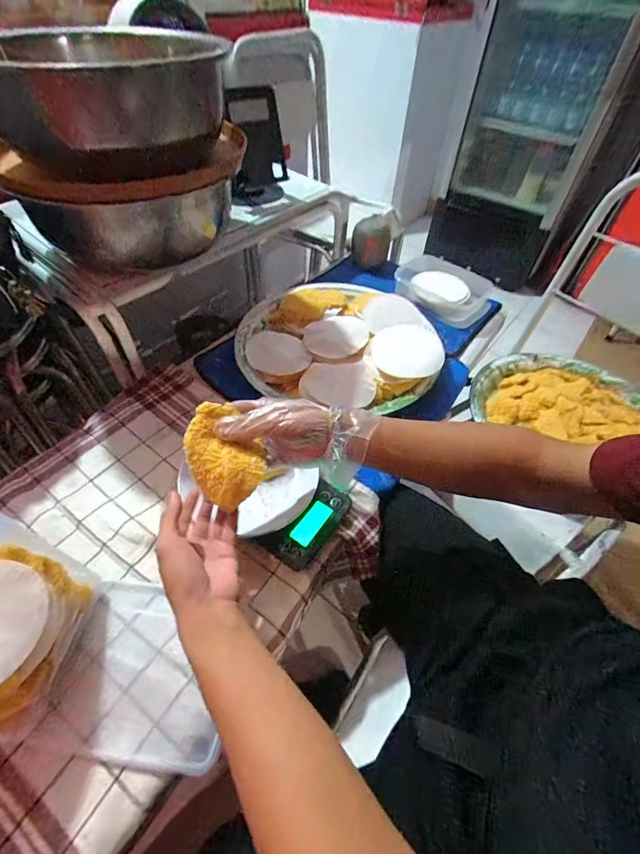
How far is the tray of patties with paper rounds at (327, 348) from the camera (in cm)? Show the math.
Edges: (237, 330), (444, 361)
Real span ≈ 40.2 cm
Apparent span = √((444 − 237)² + (361 − 330)²) = 209 px
Focal length ≈ 380 px
Distance from the camera = focal length × real span ÷ apparent span = 380 × 40.2 ÷ 209 = 73.1 cm
